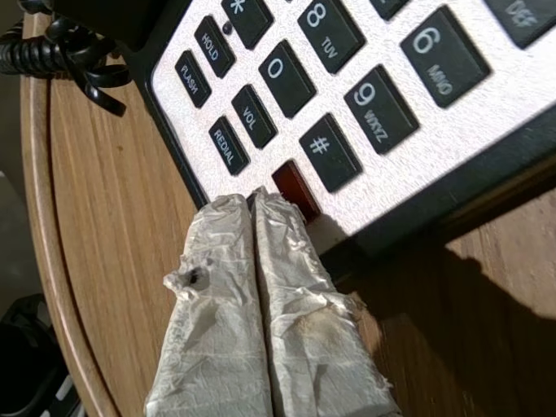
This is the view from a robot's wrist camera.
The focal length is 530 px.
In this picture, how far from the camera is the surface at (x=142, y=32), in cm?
14.9

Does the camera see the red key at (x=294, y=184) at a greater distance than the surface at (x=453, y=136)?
yes

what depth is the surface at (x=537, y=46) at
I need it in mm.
88

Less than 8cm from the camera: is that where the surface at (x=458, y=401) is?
no

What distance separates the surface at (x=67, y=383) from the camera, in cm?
46.8

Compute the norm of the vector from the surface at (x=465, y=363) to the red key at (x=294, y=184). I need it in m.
0.067

